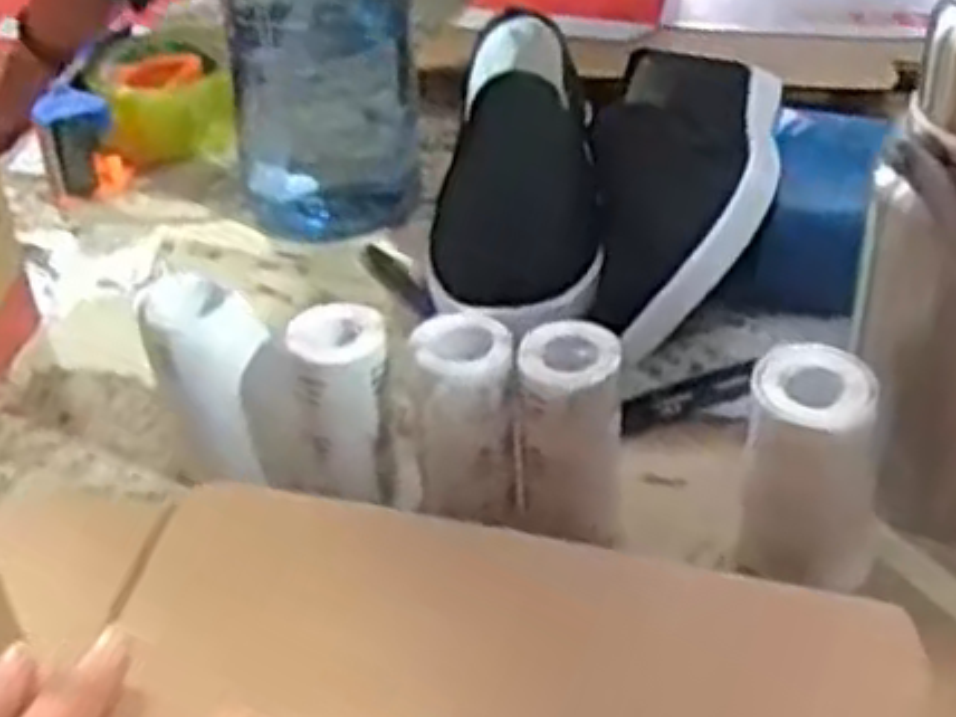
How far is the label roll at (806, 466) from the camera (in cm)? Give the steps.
Opposite edges: (823, 343), (799, 585)
True size ≈ 10.2 cm
Size in the image = √((823 − 799)² + (585 − 343)²) = 243 px
Focal length ≈ 1390 px
Depth = focal length × true size ÷ size in the image = 1390 × 10.2 ÷ 243 = 58.3 cm
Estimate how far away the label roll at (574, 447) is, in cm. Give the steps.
Opposite edges: (568, 321), (568, 540)
True size ≈ 9.4 cm
Size in the image = 540 − 321 = 219 px
Depth = focal length × true size ÷ size in the image = 1390 × 9.4 ÷ 219 = 59.7 cm
